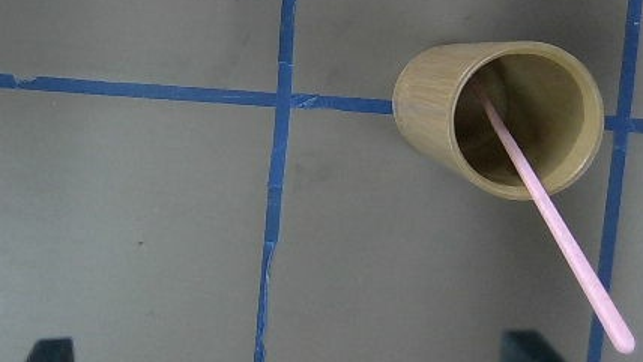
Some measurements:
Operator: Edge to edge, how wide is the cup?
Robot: 80 millimetres
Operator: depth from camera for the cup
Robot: 411 millimetres
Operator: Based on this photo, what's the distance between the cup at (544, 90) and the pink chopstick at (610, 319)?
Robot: 155 millimetres
